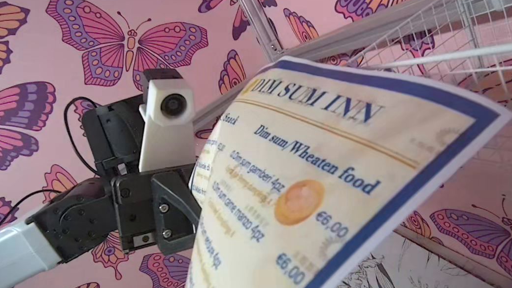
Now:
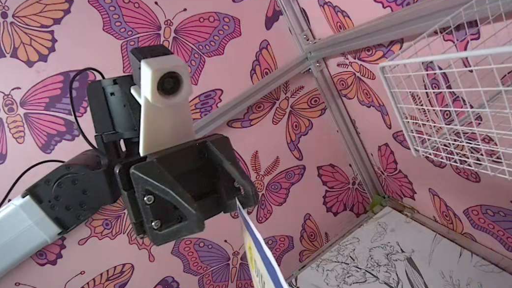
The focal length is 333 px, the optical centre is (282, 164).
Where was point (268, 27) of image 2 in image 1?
[235, 37]
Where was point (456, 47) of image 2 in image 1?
[411, 55]
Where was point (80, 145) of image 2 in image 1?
[41, 161]
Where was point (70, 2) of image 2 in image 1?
[26, 12]
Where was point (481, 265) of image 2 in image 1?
[447, 268]
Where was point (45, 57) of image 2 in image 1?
out of view
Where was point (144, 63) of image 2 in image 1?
moved
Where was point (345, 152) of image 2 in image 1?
hidden
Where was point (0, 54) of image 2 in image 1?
out of view
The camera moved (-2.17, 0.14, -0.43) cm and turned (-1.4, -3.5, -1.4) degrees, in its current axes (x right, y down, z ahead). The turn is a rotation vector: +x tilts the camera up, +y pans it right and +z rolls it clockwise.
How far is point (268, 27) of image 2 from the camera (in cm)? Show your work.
Same point in image 1: (235, 37)
Lens distortion: small, but non-square pixels can throw off triangulation
Depth by eye ≈ 76.2 cm
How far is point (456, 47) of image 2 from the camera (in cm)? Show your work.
Same point in image 1: (411, 55)
Lens distortion: small, but non-square pixels can throw off triangulation
Depth by eye ≈ 43.4 cm
